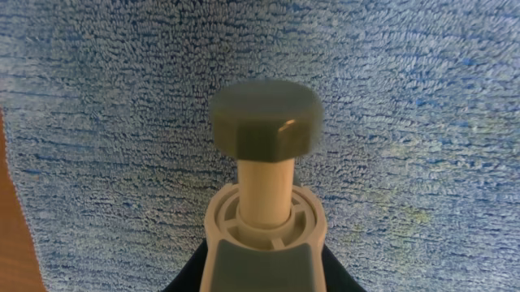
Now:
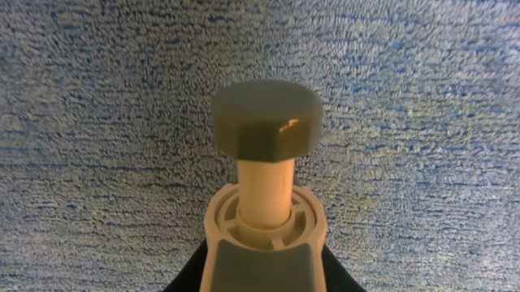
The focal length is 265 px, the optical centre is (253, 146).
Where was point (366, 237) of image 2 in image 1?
[417, 251]
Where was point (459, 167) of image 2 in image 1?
out of view
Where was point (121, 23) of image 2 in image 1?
[196, 32]
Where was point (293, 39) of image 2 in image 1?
[363, 52]
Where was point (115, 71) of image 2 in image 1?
[185, 77]
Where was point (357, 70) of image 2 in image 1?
[424, 85]
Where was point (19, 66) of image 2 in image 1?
[96, 70]
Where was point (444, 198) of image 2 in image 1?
[503, 217]
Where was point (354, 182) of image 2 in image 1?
[410, 196]
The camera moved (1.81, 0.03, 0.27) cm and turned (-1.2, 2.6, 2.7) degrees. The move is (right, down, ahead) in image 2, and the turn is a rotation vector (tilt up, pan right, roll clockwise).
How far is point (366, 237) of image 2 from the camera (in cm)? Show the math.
In image 1: (417, 251)
Lens distortion: small
Without the rotation = (417, 251) rotated by (1.2, -2.6, -2.7) degrees = (404, 235)
Disparity in x = 404 - 366 = 38 px
Pixels from centre = 404 - 253 = 151 px
Depth = (focal length * move right - pixels from centre * move ahead) / disparity = (265 * 1.81 - 151 * 0.27) / 38 = (479.65 - 40.77) / 38 = 438.88 / 38 = 11.5 cm
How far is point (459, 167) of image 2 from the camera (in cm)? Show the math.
In image 1: out of view, so can't triangulate
Estimated depth ≈ 10.1 cm
